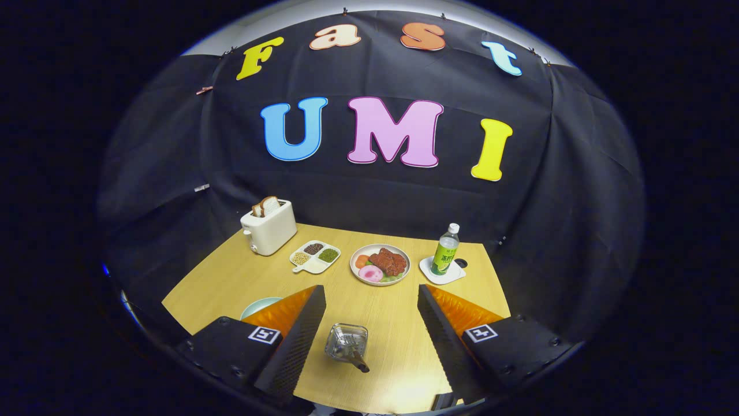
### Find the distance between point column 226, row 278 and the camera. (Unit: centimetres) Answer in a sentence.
Seen from the camera, point column 226, row 278 lies at a depth of 48.6 centimetres.

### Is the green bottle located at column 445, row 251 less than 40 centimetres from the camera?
No

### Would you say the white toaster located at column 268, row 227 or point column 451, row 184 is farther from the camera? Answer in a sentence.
Checking the white toaster located at column 268, row 227 against point column 451, row 184, the farther from the camera turns out to be point column 451, row 184.

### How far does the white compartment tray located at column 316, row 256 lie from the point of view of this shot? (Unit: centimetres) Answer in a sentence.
The estimated depth of the white compartment tray located at column 316, row 256 from the camera is 64.7 centimetres.

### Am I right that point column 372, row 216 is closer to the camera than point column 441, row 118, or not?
No

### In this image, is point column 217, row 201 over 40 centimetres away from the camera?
Yes

